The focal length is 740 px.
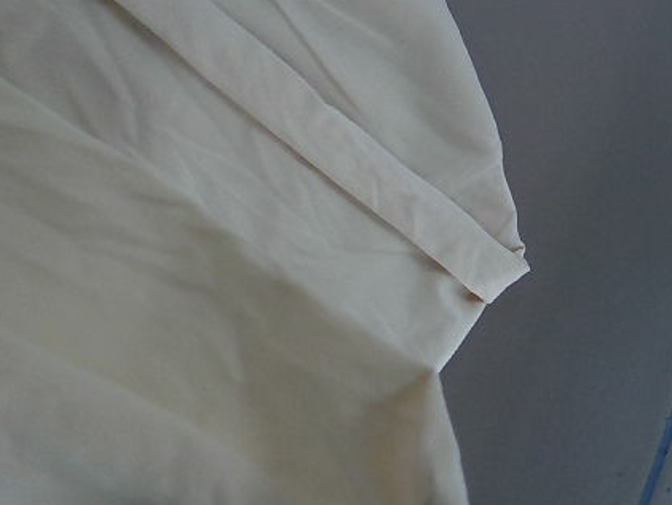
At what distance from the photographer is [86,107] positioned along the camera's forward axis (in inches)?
9.93

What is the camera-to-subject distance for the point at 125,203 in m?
0.241

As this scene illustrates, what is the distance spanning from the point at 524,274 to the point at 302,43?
152mm

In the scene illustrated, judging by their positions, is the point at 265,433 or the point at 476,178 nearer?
the point at 265,433

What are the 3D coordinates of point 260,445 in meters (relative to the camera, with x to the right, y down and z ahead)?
(-0.022, 0.057, 0.224)

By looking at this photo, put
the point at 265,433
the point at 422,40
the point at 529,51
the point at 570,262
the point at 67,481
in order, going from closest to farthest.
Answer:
the point at 67,481
the point at 265,433
the point at 422,40
the point at 529,51
the point at 570,262

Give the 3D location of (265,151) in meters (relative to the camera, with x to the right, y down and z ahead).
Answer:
(-0.027, -0.039, 0.288)

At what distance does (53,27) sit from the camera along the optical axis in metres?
0.245

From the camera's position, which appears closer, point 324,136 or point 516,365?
point 324,136

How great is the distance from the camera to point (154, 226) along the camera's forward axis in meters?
0.238

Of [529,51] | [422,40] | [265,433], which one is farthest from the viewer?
[529,51]

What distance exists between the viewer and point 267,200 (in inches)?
11.42

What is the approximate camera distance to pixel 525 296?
38.0 cm

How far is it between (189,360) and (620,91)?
0.968ft

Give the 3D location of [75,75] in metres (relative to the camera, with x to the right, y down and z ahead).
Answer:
(-0.086, -0.058, 0.249)

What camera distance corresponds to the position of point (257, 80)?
0.278 metres

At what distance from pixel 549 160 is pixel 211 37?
19.3 cm

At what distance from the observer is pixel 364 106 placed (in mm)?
311

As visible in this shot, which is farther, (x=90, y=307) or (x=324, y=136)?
(x=324, y=136)

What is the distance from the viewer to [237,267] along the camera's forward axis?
0.765 ft

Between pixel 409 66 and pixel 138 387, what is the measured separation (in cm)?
17.8

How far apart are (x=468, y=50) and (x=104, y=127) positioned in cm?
17.3

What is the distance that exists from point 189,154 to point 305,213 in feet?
0.175
